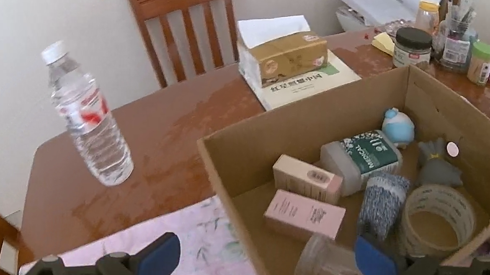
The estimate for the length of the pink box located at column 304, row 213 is 7.9 cm.
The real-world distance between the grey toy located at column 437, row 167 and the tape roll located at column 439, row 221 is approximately 6.4 cm.
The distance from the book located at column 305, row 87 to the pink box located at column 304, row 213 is 25.4 cm.
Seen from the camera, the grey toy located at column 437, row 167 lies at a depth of 33.0 cm.
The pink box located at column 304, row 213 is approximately 4.5 cm in width.
